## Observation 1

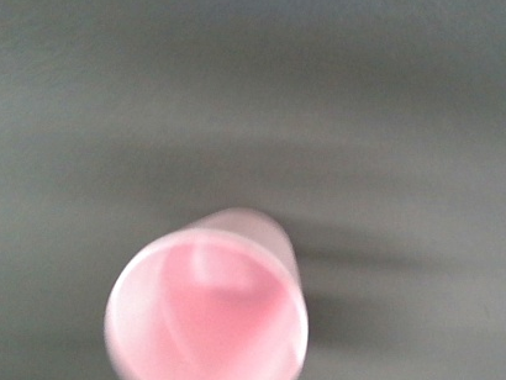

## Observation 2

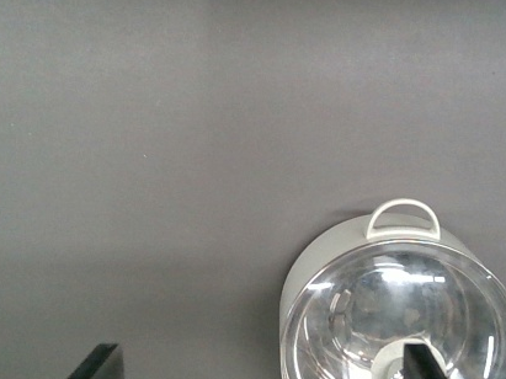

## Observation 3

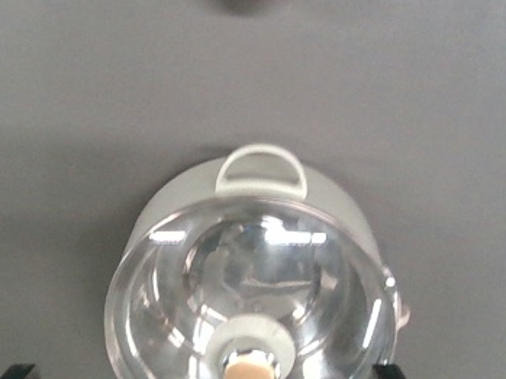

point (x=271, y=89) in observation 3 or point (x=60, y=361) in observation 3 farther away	point (x=60, y=361) in observation 3
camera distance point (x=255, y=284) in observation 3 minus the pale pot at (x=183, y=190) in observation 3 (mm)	102
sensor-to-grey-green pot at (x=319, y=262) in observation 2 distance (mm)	477
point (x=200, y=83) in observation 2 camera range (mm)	566
